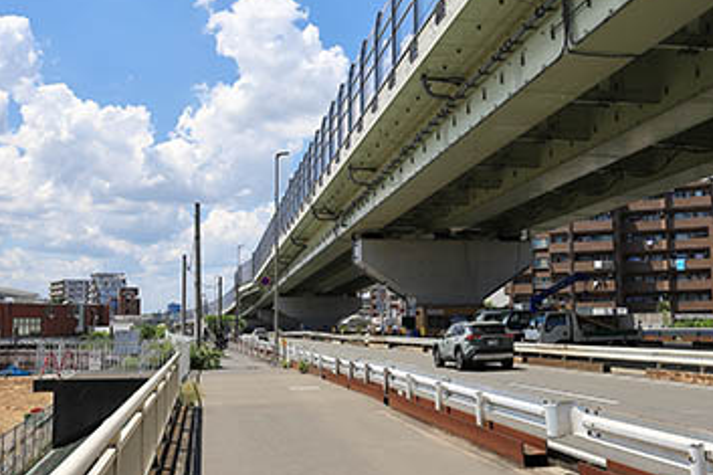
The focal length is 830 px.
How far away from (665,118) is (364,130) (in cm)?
1320

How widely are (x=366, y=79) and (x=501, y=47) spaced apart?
12260 millimetres

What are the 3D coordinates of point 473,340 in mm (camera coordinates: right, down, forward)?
(4077, 3567, 28626)

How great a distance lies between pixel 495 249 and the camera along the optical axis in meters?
54.5

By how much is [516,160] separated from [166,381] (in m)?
20.5

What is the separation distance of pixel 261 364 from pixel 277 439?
1205 inches

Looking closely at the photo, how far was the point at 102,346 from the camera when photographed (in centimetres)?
3307

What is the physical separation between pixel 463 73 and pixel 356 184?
750 inches

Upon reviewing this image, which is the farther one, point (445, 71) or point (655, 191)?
point (655, 191)

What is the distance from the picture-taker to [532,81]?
63.6ft

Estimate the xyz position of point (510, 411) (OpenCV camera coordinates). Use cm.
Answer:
(235, 265, 1261)

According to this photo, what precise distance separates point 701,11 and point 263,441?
1080cm

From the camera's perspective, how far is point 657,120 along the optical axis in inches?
865

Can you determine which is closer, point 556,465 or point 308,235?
point 556,465

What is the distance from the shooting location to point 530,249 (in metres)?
54.8

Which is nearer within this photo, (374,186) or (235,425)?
(235,425)

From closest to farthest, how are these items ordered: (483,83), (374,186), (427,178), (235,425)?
1. (235,425)
2. (483,83)
3. (427,178)
4. (374,186)

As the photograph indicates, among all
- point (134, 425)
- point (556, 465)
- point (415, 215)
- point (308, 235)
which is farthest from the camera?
point (308, 235)

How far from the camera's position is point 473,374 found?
2641 centimetres

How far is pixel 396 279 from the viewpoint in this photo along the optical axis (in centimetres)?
5253

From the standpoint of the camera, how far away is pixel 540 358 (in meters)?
31.6

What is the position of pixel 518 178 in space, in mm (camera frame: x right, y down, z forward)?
(6631, -2402, 33658)

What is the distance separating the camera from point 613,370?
2694cm
